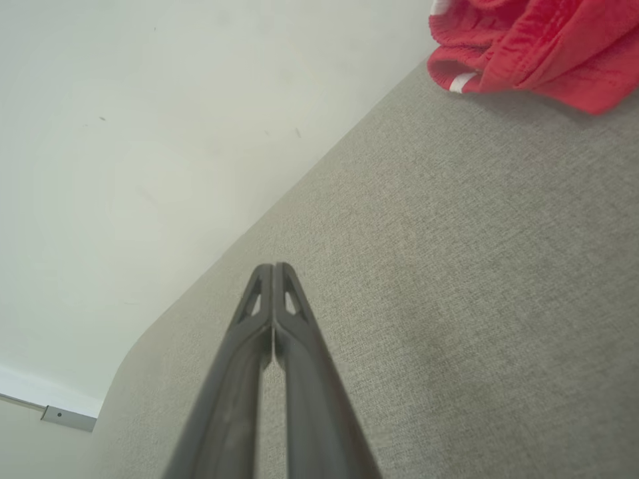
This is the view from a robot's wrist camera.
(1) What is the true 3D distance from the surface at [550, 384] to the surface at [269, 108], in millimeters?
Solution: 496 mm
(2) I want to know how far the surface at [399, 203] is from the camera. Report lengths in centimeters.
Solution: 25 cm
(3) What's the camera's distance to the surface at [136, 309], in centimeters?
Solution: 72 cm
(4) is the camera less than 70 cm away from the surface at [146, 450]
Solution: yes
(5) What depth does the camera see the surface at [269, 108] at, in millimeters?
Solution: 517 mm
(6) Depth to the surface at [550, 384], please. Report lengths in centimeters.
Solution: 13 cm
